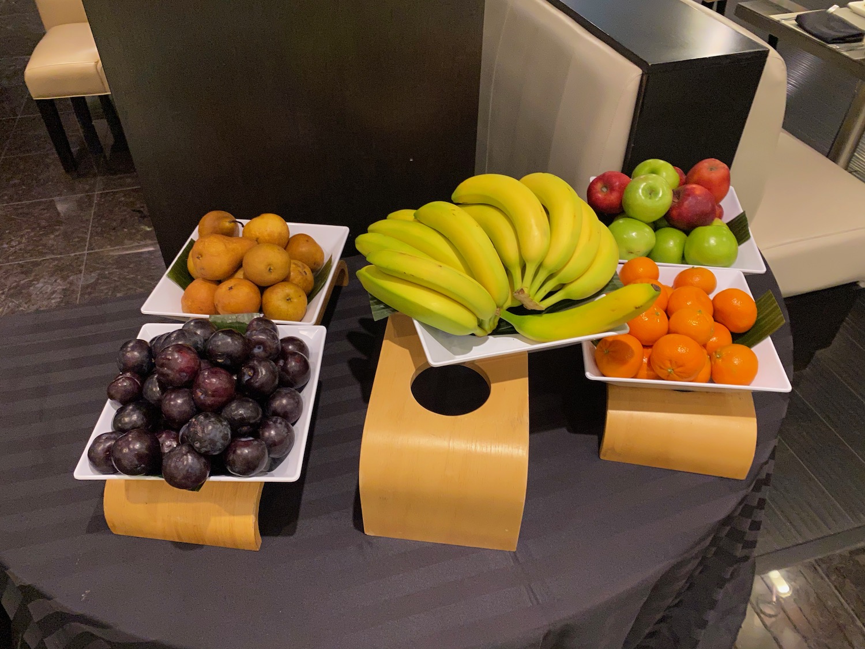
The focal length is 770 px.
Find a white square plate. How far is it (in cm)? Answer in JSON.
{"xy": [299, 427], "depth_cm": 95.7}
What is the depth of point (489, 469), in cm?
91.9
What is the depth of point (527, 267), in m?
0.99
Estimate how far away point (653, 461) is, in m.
1.03
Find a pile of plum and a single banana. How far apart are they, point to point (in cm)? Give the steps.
Pile of plum: pixel (203, 404), depth ≈ 89.4 cm
Single banana: pixel (587, 315), depth ≈ 94.2 cm
Offset in the image plane ≈ 47.0 cm
Depth offset = 94.2 − 89.4 = 4.8 cm
Distance = √(offset in the image plane² + depth offset²) = √(47.0² + 4.8²) = 47.2 cm
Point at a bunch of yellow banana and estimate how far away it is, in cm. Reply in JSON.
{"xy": [500, 261], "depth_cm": 99.9}
